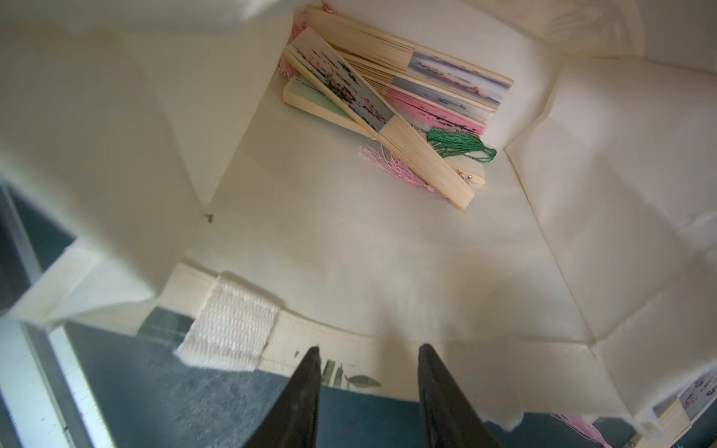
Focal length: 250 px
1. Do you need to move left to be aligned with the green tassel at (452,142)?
no
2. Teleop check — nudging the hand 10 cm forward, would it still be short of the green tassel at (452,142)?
yes
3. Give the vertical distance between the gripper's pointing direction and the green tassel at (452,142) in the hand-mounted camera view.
up 3.8 cm
